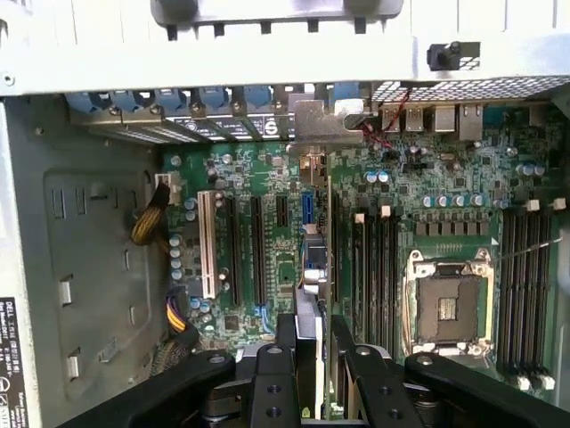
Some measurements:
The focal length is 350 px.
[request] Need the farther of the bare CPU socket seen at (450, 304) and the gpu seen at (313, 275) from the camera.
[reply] bare CPU socket
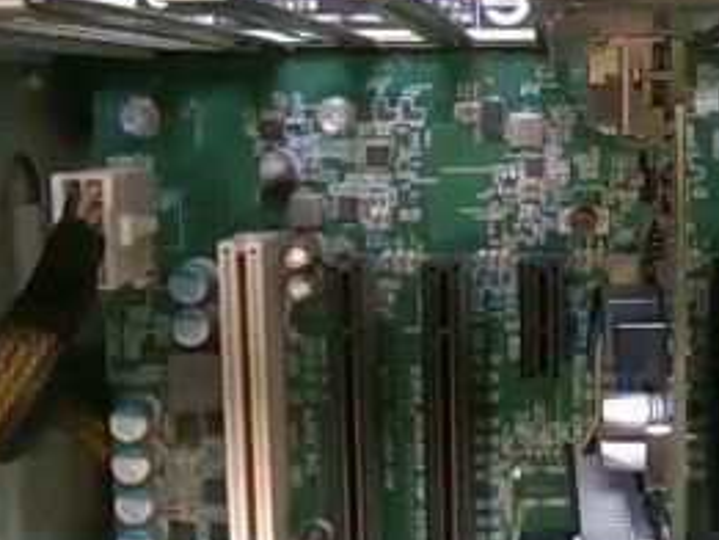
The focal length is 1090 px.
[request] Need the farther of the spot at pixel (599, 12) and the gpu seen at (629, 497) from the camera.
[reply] gpu seen at (629, 497)
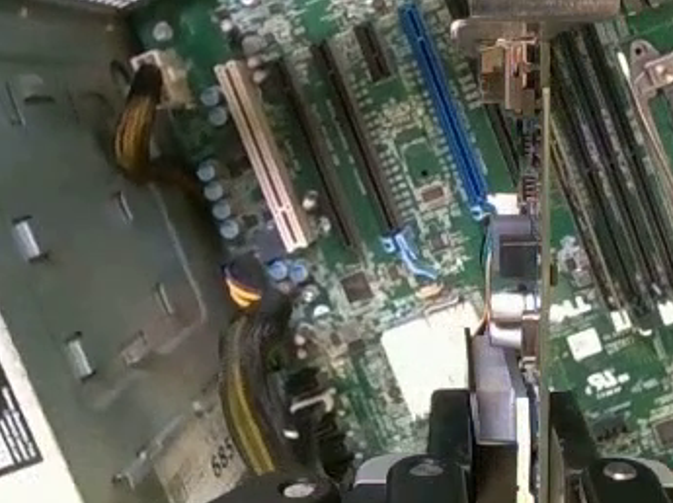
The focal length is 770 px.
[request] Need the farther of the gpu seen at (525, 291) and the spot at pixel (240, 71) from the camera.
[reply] spot at pixel (240, 71)
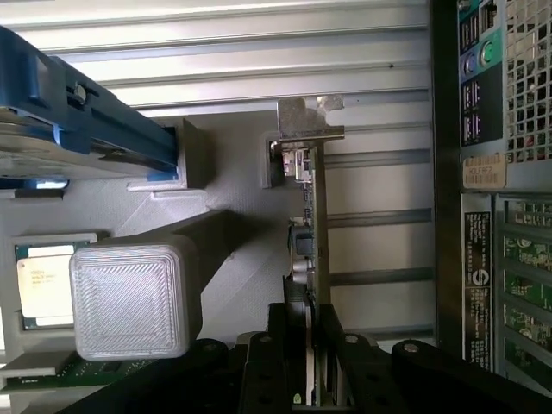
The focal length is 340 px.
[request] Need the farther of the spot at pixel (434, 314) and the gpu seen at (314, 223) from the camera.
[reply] spot at pixel (434, 314)
